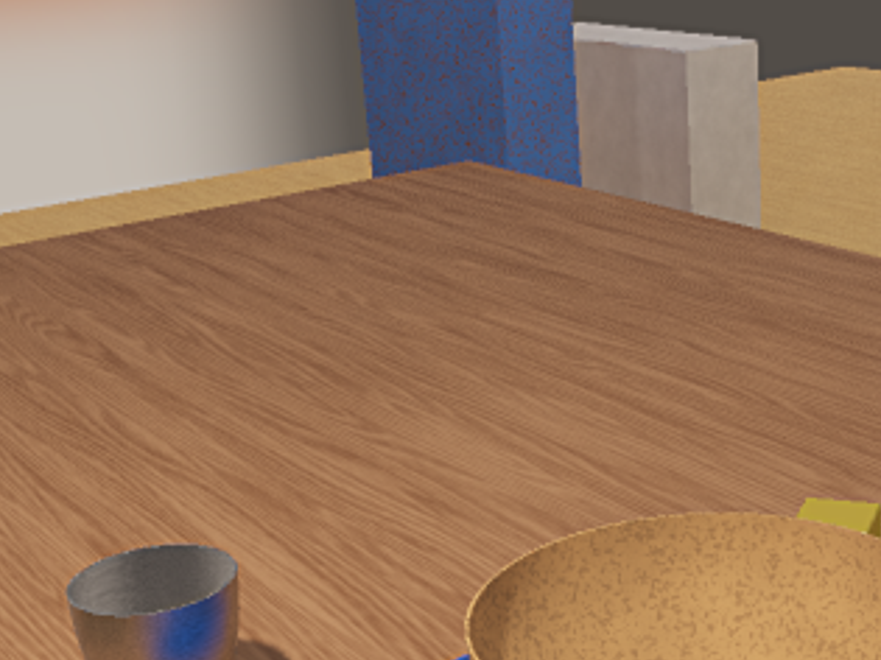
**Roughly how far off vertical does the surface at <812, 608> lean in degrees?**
34 deg

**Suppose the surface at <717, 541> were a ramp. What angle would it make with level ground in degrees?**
78 deg

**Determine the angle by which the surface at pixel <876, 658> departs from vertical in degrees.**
40 deg

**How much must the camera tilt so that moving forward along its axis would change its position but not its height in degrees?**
16 deg

